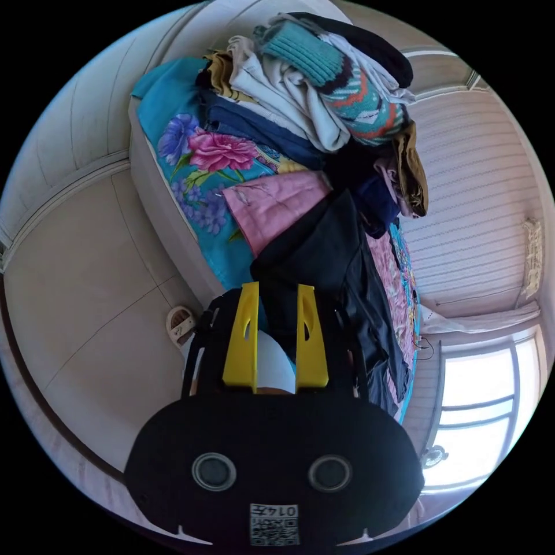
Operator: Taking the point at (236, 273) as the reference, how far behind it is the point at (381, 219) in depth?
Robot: 9.2 centimetres
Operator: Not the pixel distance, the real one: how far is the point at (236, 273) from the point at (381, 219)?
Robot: 34.0 centimetres
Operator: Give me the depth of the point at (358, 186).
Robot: 29.0 centimetres
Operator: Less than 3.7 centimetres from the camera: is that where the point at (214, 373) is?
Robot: no
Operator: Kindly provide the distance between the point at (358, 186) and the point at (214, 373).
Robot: 39.2 centimetres
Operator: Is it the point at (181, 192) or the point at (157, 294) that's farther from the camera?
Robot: the point at (157, 294)
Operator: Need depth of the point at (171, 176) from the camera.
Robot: 18.7 centimetres
